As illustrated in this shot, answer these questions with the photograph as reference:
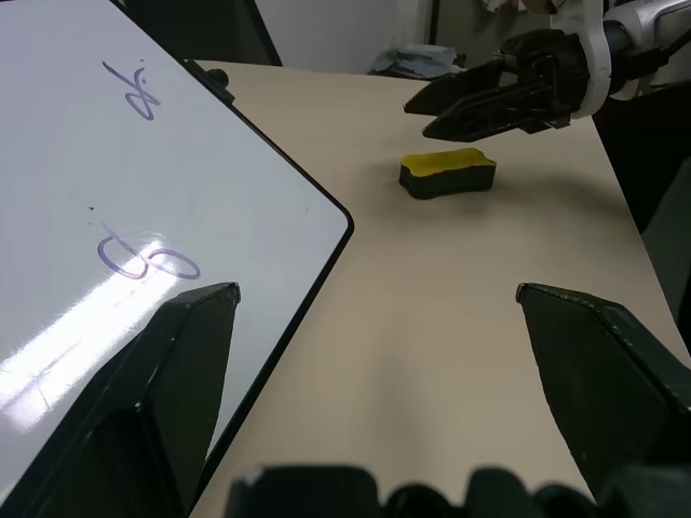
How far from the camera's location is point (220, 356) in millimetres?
90

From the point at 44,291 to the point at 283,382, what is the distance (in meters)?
0.104

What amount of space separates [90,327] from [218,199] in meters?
0.093

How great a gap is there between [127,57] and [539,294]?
0.227 meters

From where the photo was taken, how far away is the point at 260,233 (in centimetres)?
23.0

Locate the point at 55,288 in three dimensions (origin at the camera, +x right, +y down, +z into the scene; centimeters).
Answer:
(-10.2, 1.0, 14.7)

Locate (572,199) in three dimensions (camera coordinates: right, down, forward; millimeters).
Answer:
(179, -49, 334)

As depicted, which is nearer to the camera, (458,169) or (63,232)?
(63,232)

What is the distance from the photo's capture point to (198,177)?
215 mm

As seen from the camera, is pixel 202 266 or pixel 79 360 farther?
pixel 202 266

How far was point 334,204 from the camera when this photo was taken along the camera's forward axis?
0.954 ft

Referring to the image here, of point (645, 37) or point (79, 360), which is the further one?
point (645, 37)

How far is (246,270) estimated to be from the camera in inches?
8.31

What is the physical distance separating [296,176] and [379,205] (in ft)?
0.272

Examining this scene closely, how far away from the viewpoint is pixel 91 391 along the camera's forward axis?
0.196ft

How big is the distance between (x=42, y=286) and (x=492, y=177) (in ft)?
1.017

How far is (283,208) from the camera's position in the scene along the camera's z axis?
0.825 ft

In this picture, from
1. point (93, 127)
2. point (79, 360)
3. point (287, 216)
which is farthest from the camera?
point (287, 216)

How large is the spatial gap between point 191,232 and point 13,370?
0.291ft

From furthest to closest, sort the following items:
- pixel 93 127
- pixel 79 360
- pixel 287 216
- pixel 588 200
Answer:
pixel 588 200 > pixel 287 216 > pixel 93 127 > pixel 79 360

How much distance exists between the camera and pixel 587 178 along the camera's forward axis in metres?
0.359

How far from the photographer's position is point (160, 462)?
6.2 cm

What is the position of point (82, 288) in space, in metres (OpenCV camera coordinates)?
(-0.096, 0.010, 0.153)
